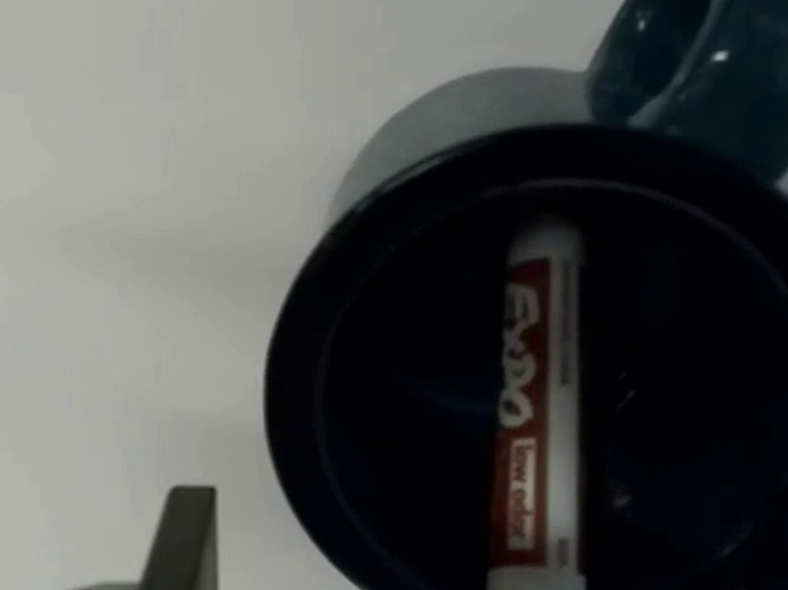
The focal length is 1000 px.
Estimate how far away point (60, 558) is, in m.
0.32
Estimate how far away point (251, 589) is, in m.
0.31
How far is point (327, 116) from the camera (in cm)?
24.4
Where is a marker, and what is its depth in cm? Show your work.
Pixel: (540, 423)
Edges: (494, 451), (579, 450)
Size in pixels = sqrt((579 - 494)**2 + (451 - 450)**2) = 85 px
Actual size ~ 1.5 cm
Depth = focal length * actual size / size in pixels = 1000 * 1.5 / 85 = 17.6 cm
